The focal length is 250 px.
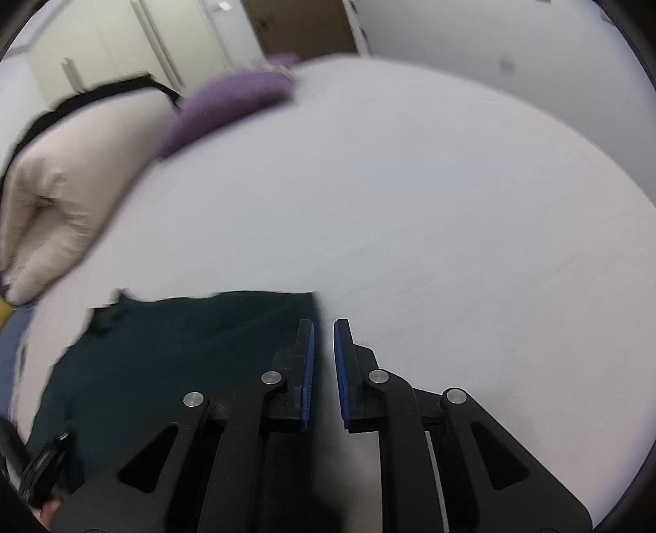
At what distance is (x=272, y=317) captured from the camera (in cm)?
16.7

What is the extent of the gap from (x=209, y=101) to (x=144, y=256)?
0.547m

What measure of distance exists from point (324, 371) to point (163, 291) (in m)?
0.189

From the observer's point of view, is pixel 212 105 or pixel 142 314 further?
pixel 212 105

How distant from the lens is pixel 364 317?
0.146 m

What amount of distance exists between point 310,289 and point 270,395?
0.102 m

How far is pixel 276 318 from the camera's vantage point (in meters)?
0.165

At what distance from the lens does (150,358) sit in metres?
0.177

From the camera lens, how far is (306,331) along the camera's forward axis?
105mm

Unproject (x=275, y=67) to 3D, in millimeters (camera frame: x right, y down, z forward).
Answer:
(-170, -748, 737)

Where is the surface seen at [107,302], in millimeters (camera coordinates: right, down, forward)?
(-294, 50, 258)

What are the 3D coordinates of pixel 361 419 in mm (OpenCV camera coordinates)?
(12, 45, 66)

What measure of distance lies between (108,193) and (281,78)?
636 mm

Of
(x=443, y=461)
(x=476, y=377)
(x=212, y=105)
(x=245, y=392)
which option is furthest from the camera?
(x=212, y=105)

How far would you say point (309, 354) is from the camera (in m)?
0.094

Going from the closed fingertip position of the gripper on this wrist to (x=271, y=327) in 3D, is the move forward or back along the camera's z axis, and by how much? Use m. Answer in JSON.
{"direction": "forward", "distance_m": 0.033}

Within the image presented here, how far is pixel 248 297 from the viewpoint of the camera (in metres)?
0.183

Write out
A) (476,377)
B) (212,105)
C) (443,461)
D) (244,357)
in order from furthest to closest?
(212,105) → (244,357) → (476,377) → (443,461)

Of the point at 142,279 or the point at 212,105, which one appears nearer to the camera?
the point at 142,279

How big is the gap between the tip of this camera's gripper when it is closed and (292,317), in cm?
3.9

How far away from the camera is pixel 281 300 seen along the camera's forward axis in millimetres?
173

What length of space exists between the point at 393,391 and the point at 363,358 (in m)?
0.022

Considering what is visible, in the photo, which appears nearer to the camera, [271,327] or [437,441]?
[437,441]

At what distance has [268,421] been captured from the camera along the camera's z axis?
0.063 m

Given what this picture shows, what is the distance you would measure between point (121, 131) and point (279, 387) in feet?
3.147

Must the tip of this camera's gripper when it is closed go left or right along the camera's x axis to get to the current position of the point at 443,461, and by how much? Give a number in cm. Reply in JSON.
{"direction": "right", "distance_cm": 3.4}

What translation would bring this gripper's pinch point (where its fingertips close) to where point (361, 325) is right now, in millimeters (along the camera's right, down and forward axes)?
(22, -3, 14)
